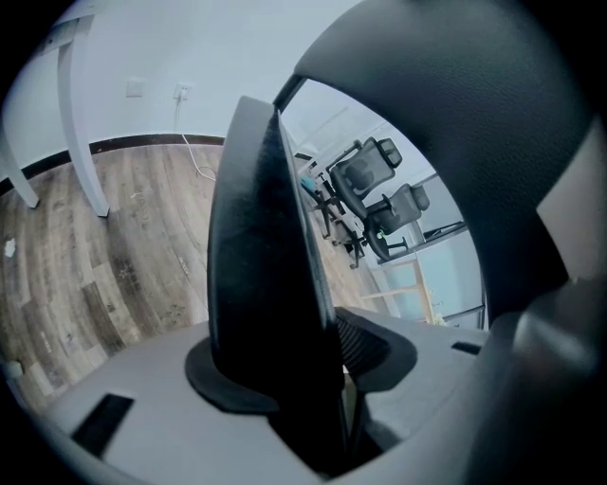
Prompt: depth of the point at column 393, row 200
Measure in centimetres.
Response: About 153 cm

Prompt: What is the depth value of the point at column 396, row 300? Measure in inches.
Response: About 84 in

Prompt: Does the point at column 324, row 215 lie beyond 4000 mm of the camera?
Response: No

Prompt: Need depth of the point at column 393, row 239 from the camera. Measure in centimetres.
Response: About 214 cm

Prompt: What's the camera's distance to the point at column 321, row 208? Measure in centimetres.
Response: About 162 cm

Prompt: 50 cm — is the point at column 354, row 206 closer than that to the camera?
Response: No

